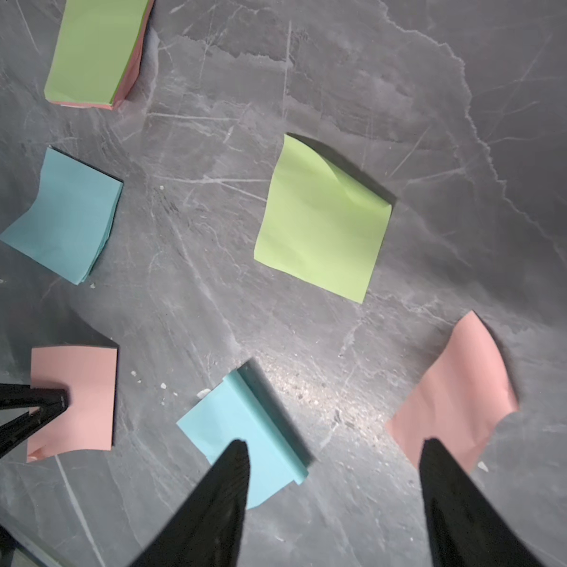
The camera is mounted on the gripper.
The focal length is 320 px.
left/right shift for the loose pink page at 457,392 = 2.6 inches to the right
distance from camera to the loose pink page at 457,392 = 6.4 inches
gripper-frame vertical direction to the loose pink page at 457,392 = down
